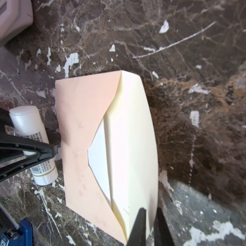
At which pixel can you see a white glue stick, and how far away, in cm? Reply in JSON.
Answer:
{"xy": [26, 120], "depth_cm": 16.7}

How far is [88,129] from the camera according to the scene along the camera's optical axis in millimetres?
164

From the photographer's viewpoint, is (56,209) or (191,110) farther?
(56,209)

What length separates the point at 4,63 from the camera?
281mm

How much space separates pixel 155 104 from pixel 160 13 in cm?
6.5

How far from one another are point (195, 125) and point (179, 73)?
3.9 centimetres

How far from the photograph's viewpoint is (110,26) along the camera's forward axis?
0.448ft

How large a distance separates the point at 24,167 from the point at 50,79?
10.1cm

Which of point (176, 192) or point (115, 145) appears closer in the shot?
point (176, 192)

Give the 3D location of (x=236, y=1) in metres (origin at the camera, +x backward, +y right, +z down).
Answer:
(-0.076, 0.068, -0.069)

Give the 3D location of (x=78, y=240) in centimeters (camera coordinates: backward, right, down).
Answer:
(-21.6, -5.8, 15.2)

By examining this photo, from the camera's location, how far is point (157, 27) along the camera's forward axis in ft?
0.36

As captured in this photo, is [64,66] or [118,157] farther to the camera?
[64,66]

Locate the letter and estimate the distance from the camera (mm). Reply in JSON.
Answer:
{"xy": [99, 157], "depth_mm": 160}

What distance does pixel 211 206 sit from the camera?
0.10 meters

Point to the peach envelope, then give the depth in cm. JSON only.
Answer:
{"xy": [79, 148], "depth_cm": 17.9}

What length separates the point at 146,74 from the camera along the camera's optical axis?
11.9 cm

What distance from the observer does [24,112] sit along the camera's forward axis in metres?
0.17

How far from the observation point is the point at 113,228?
6.41 inches

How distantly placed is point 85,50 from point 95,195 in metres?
0.15
